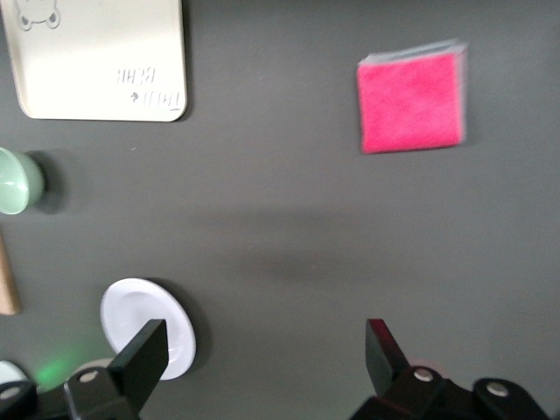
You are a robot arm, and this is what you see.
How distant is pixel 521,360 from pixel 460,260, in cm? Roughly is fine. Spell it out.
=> sixteen centimetres
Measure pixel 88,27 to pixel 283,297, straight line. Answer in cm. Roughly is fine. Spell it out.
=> fifty-six centimetres
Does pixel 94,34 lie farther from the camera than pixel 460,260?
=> yes
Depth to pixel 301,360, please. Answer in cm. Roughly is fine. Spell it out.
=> fifty-nine centimetres
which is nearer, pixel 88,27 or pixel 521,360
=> pixel 521,360
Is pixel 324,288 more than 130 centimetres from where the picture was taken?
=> no
